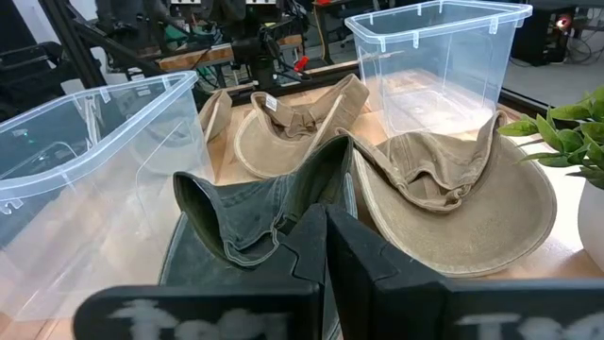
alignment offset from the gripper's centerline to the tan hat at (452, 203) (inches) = 5.2 right / 3.0 down
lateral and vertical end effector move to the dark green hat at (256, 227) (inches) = 2.3 left / 4.5 down
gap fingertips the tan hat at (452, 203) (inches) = 8.9
